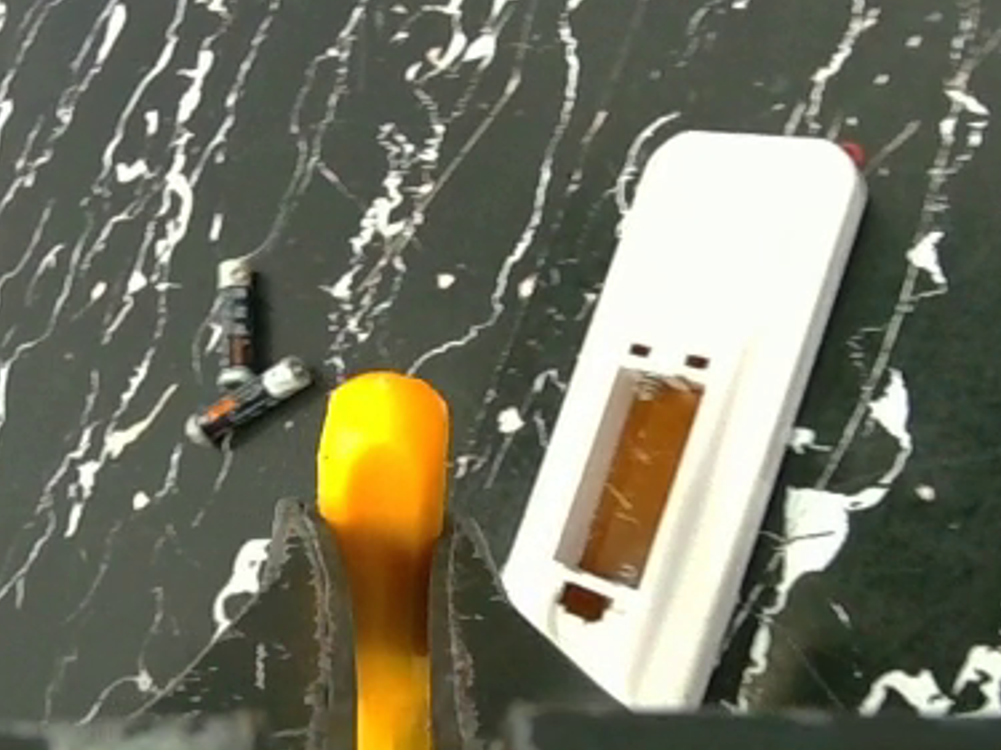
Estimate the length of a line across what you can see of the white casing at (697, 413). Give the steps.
True size ~ 4.8 cm
Edge pixels: (575, 374), (786, 442)
Size in pixels = sqrt((786 - 575)**2 + (442 - 374)**2) = 222 px
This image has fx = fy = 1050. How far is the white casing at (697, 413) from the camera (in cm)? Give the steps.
Distance from the camera = focal length * true size / size in pixels = 1050 * 4.8 / 222 = 22.7 cm
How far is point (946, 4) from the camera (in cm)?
23.2
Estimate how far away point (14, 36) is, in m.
0.476
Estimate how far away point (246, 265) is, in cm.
33.9
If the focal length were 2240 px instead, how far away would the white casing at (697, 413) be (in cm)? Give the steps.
Distance from the camera = focal length * true size / size in pixels = 2240 * 4.8 / 222 = 48.4 cm
